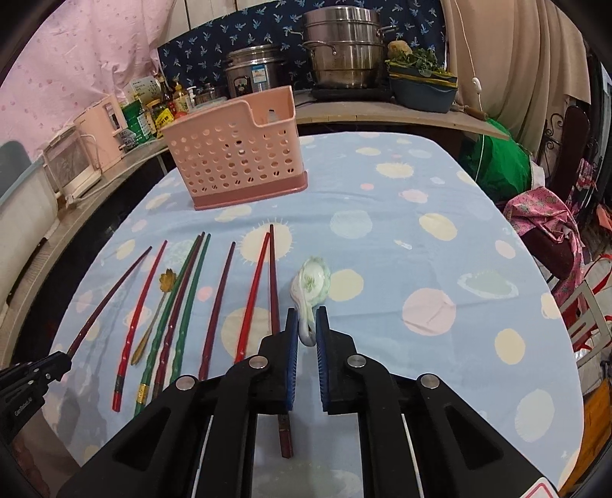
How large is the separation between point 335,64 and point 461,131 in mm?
469

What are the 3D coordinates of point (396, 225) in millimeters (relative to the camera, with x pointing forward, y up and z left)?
(252, 35, -100)

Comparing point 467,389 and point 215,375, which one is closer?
point 467,389

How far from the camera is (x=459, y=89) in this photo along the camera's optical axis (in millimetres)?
698

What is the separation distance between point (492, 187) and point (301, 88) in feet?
3.210

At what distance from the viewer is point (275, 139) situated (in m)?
0.274

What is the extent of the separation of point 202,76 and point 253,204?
3.834 feet

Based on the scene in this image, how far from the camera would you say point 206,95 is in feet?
2.772

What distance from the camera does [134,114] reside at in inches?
23.00

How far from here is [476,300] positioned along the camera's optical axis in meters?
0.173

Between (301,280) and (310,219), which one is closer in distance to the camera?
(301,280)

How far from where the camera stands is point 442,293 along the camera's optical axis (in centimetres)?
18.5

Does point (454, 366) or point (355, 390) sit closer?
point (355, 390)

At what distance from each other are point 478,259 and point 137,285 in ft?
1.330

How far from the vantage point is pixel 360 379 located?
0.209ft

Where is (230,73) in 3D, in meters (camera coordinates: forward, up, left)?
(0.678, 0.709, 0.299)

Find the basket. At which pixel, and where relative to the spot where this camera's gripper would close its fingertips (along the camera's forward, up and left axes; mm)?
(237, 153), offset (152, 173, 94)

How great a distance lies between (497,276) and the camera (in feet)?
0.603
